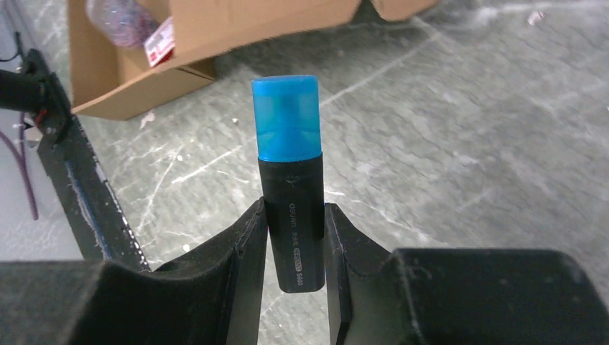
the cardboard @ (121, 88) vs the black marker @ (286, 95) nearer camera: the black marker
